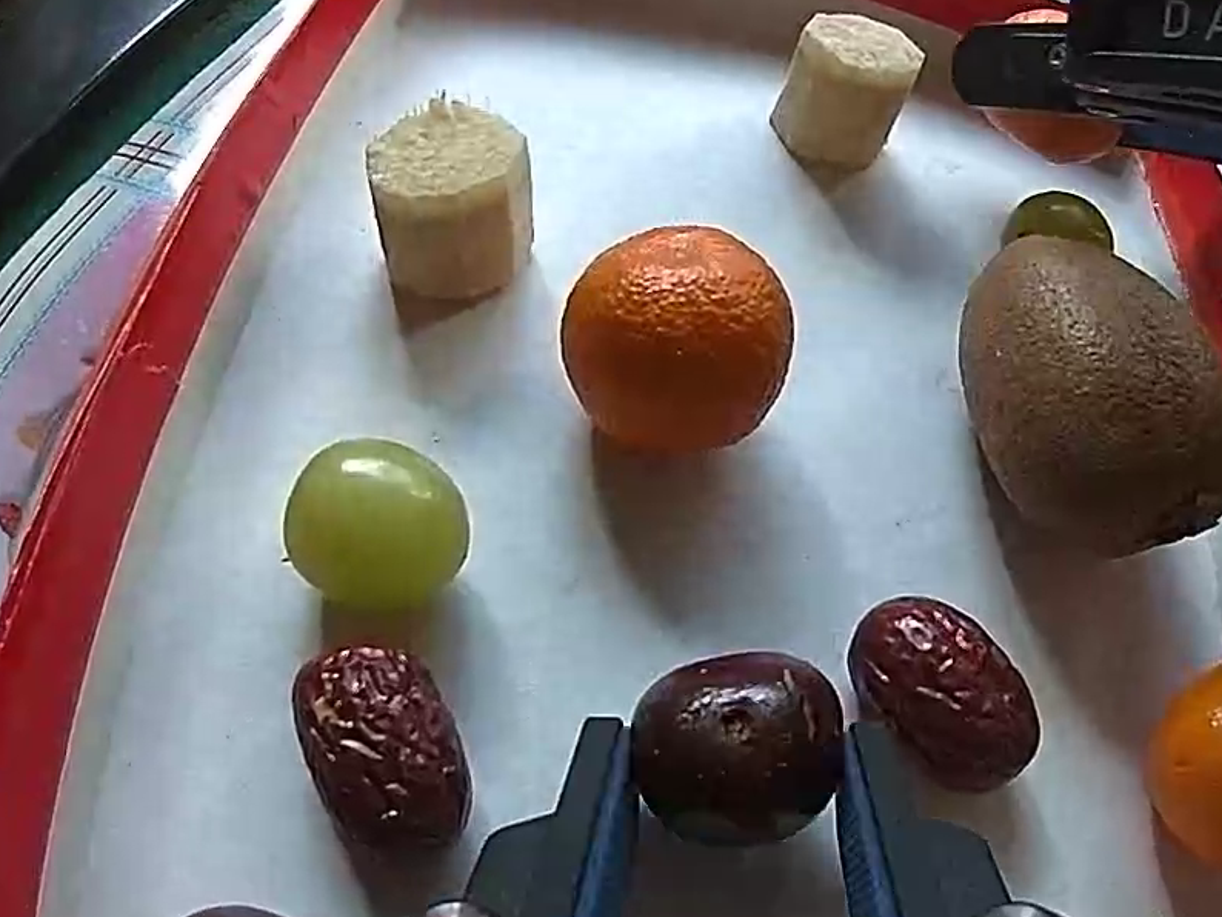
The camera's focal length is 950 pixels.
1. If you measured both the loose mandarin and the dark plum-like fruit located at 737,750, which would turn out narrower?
The dark plum-like fruit.
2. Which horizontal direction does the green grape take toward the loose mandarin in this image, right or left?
Right.
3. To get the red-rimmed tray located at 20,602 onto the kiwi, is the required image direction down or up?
Up.
